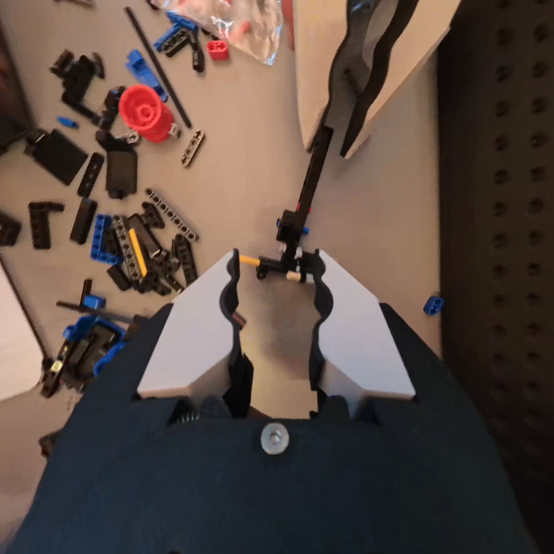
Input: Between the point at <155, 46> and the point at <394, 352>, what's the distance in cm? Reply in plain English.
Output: Estimated: 25.8 centimeters.
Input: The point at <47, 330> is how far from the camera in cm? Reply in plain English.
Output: Estimated at 20.9 centimeters.
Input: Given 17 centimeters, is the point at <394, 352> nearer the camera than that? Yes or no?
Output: yes
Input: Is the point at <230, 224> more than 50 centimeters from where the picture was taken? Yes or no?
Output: no
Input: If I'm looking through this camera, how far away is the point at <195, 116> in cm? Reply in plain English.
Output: Approximately 18.4 centimeters.
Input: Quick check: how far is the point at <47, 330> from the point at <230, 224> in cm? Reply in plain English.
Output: It's about 19.2 centimeters.
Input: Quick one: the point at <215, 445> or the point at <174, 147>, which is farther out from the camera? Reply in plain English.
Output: The point at <174, 147> is the farther one.
